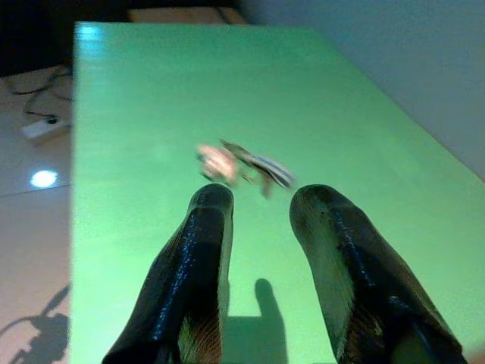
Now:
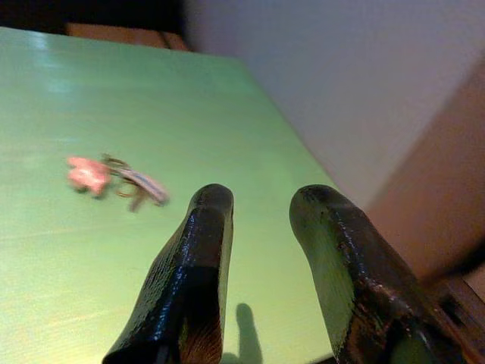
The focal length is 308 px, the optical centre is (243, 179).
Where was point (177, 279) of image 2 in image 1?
on the gripper
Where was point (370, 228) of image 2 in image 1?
on the gripper
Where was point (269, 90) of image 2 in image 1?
[354, 58]
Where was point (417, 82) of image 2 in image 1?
out of view
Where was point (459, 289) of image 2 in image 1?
out of view
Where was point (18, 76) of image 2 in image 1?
[120, 70]
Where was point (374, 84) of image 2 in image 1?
out of view
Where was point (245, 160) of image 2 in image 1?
[351, 135]
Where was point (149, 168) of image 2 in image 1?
[266, 151]
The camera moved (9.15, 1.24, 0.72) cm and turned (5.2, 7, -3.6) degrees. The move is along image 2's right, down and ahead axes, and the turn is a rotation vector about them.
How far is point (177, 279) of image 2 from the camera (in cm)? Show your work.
Same point in image 1: it moves with the camera, so can't triangulate
Estimated depth: about 6.0 cm
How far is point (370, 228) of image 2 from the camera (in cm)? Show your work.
Same point in image 1: it moves with the camera, so can't triangulate
Estimated depth: about 7.1 cm
